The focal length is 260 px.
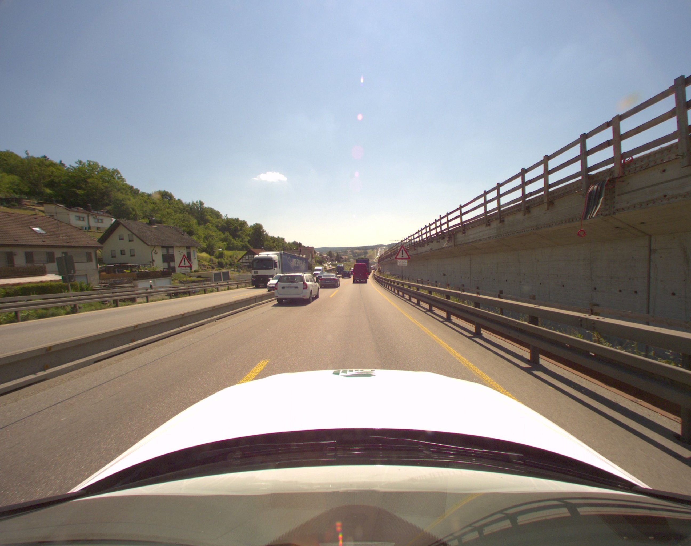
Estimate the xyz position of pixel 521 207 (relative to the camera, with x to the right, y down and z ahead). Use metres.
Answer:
(6.43, -2.38, 9.68)

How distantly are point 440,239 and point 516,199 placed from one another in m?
9.22

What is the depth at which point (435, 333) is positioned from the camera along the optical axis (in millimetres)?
6462

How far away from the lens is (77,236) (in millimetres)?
32203

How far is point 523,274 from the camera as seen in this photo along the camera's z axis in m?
11.5

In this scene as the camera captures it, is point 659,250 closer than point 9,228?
Yes

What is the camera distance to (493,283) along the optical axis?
14104 mm

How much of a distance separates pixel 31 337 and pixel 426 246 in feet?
74.2

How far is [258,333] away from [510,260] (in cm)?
1178

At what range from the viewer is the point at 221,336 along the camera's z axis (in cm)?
645

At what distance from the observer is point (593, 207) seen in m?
6.49

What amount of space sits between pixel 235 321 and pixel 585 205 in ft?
34.4

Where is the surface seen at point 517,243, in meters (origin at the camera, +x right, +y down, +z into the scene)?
(7.13, -1.19, 11.04)

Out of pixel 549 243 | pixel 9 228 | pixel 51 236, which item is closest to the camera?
pixel 549 243

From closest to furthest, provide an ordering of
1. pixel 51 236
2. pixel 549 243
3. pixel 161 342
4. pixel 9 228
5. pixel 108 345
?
pixel 108 345 → pixel 161 342 → pixel 549 243 → pixel 9 228 → pixel 51 236

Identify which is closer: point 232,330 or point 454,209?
point 232,330

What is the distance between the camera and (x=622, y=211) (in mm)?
6261

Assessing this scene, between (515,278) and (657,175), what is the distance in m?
7.07

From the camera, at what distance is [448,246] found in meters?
17.5

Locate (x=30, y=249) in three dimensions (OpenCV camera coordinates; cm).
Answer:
(-3320, -222, 2688)

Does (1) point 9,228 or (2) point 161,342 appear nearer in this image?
(2) point 161,342

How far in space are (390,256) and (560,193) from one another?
40417 millimetres

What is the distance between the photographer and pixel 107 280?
36.4 m
